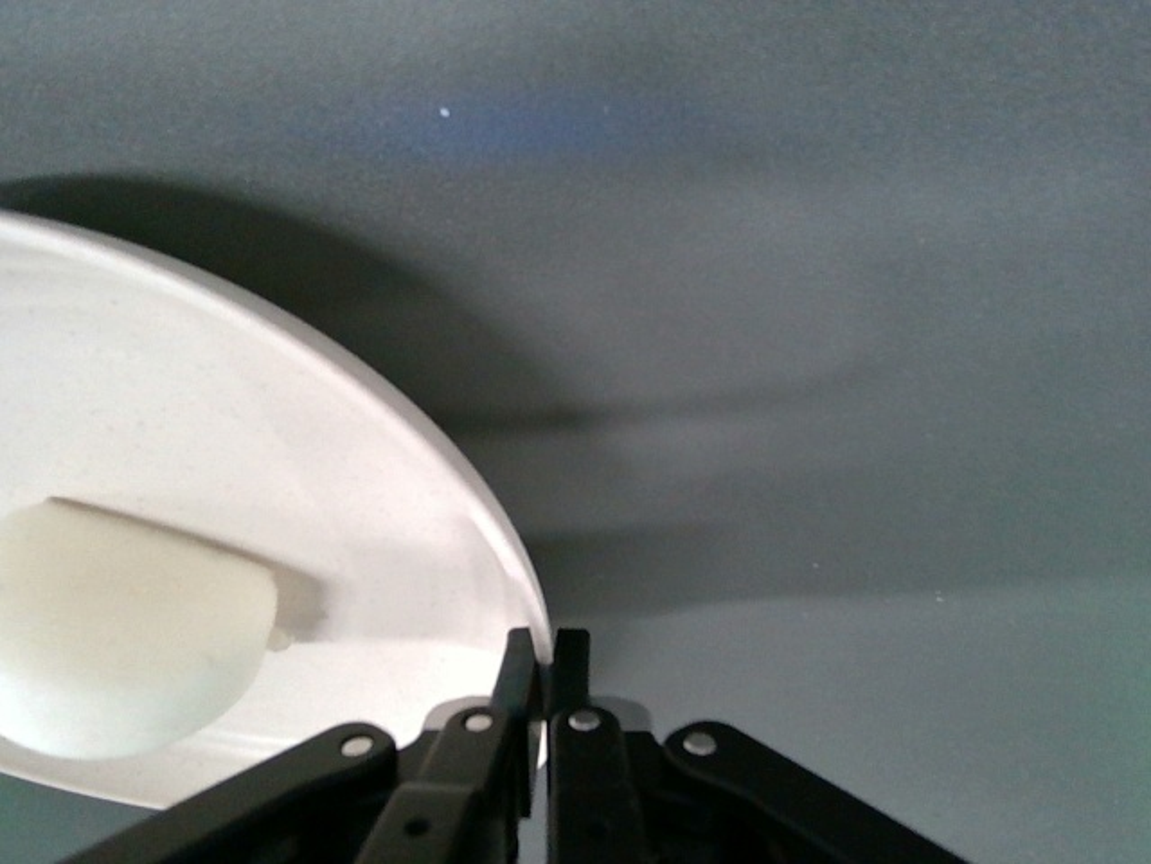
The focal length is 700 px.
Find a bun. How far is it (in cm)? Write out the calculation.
Pixel: (128, 630)
Endpoints: (138, 519), (138, 753)
Size in pixels = 753 - 519 = 234 px
Real size: about 5.3 cm
Depth = focal length * real size / size in pixels = 700 * 5.3 / 234 = 15.9 cm
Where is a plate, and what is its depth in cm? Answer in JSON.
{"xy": [214, 452], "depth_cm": 14.8}
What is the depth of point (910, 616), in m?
0.183
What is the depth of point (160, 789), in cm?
20.2
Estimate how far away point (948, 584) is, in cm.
17.4
